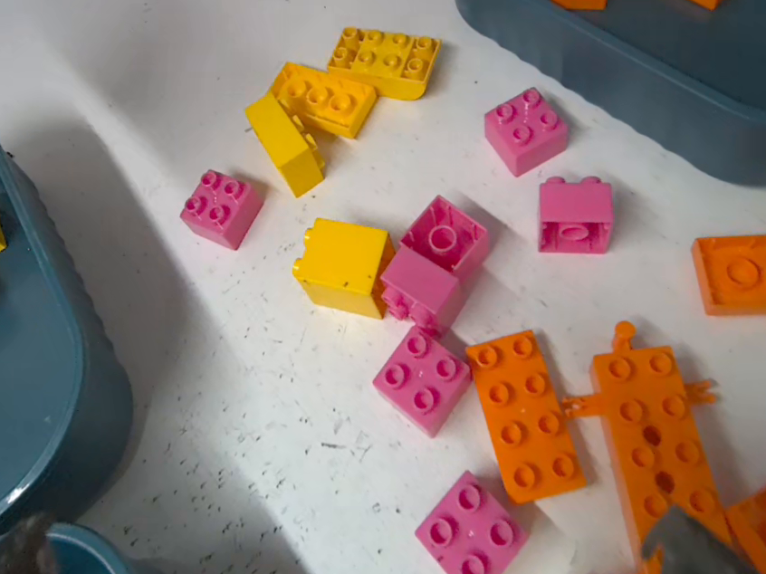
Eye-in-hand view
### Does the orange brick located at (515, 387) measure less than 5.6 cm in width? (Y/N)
Y

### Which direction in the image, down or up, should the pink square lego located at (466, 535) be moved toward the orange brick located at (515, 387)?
up

